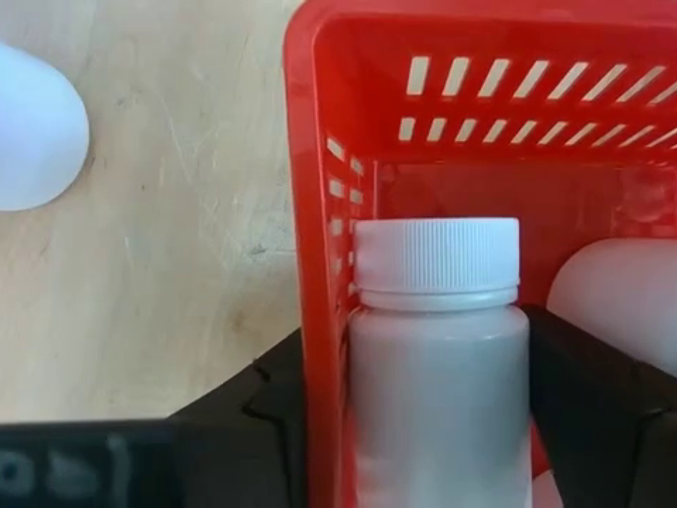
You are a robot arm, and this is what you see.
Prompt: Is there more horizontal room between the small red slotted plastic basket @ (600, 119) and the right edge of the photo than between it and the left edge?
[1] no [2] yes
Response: 1

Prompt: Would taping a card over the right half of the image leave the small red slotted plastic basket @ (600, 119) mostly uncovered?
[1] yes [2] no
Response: 2

